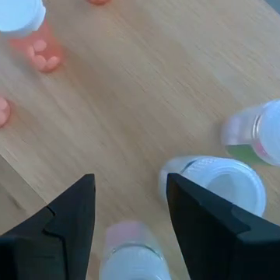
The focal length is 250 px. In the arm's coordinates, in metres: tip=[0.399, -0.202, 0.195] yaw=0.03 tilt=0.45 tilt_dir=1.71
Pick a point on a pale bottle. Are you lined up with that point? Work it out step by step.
Pale bottle: at (129, 253)
Going straight down, the gripper lands at: (131, 177)
Gap right in the image ~ -0.003 m
Gap up in the image ~ -0.029 m
Image right, in the arm's axes = (cos(yaw), sin(yaw)) = (cos(0.03), sin(0.03)) = (1.000, 0.030)
Image up, in the arm's axes = (-sin(yaw), cos(yaw)) = (-0.030, 1.000)
Move = gap right * image right + gap up * image up = -0.003 * (1.000, 0.030) + (-0.029) * (-0.030, 1.000) = (-0.002, -0.029) m
New position = tip + move = (0.399, -0.202) + (-0.002, -0.029) = (0.397, -0.231) m
Distance to move = sqrt((-0.002)**2 + (-0.029)**2) = 0.029 m
Lined up (within 0.02 m)? 0.029 >= 0.02, so no
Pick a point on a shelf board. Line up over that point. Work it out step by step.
Shelf board: at (114, 101)
Going straight down, the gripper lands at: (131, 177)
Gap right in the image ~ -0.012 m
Gap up in the image ~ 0.049 m
Image right, in the arm's axes = (cos(yaw), sin(yaw)) = (cos(0.03), sin(0.03)) = (1.000, 0.030)
Image up, in the arm's axes = (-sin(yaw), cos(yaw)) = (-0.030, 1.000)
Move = gap right * image right + gap up * image up = -0.012 * (1.000, 0.030) + 0.049 * (-0.030, 1.000) = (-0.013, 0.049) m
New position = tip + move = (0.399, -0.202) + (-0.013, 0.049) = (0.386, -0.153) m
Distance to move = sqrt((-0.013)**2 + 0.049**2) = 0.051 m
Already lined up (within 0.02 m)? 0.051 >= 0.02, so no
